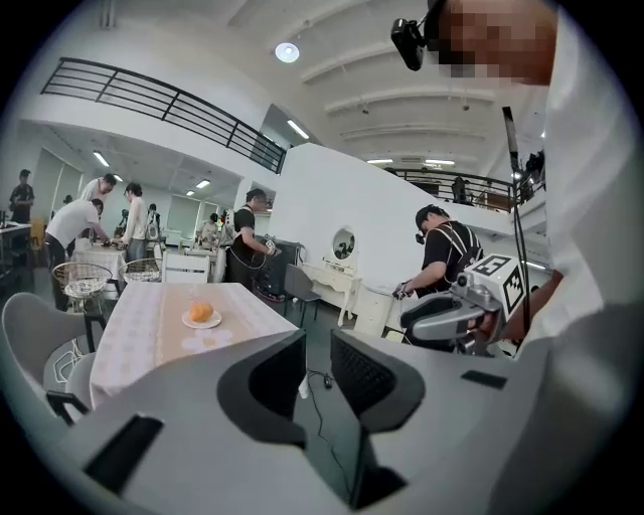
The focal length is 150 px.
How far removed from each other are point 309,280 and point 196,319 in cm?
144.4

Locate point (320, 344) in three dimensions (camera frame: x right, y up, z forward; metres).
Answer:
(-0.025, -1.110, 1.752)

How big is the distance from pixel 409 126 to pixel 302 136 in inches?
161.04

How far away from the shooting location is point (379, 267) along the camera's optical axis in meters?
2.401

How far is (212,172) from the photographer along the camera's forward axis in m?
3.201

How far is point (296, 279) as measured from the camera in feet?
6.163

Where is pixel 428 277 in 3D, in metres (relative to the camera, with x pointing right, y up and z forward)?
(0.563, -0.110, 0.712)

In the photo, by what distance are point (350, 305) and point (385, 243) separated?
3.903ft

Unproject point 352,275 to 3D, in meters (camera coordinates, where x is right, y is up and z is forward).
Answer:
(0.512, -0.317, 2.534)

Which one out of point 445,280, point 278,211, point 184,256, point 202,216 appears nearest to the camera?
point 445,280

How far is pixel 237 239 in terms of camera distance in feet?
4.774

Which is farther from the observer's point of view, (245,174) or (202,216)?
(202,216)

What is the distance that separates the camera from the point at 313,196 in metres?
3.222

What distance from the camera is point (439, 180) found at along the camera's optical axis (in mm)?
3366

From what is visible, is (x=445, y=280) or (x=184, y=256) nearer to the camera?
(x=445, y=280)

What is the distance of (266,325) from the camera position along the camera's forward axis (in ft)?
1.937

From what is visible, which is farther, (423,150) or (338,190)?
(423,150)

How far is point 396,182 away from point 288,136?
216.31 inches

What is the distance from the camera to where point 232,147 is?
2837mm

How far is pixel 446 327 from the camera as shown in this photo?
0.467ft

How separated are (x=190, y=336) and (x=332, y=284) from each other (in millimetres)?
2073

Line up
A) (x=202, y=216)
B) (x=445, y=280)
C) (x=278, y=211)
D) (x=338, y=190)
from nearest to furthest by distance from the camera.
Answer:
(x=445, y=280)
(x=338, y=190)
(x=278, y=211)
(x=202, y=216)

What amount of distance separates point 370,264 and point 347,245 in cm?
53.1
